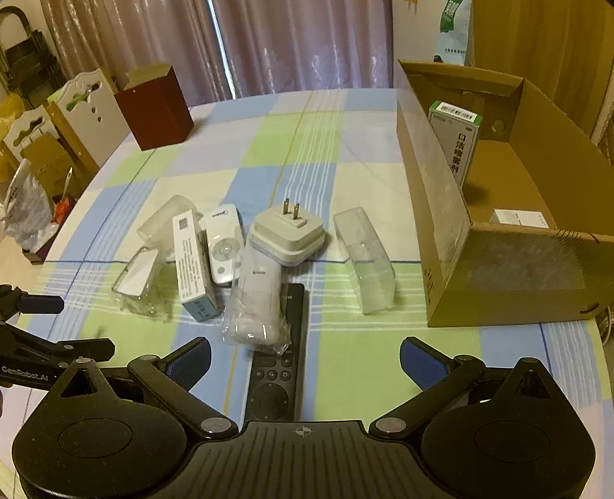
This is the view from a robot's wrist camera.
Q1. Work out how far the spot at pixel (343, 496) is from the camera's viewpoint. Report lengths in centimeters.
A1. 4 centimeters

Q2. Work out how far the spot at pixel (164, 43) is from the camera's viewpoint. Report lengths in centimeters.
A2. 112 centimeters

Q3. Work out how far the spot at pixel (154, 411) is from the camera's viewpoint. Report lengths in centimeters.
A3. 5 centimeters

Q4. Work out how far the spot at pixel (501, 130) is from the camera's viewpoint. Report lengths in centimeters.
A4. 39 centimeters

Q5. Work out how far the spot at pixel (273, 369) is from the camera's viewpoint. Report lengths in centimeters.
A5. 22 centimeters

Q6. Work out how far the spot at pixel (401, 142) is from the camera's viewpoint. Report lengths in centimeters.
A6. 40 centimeters

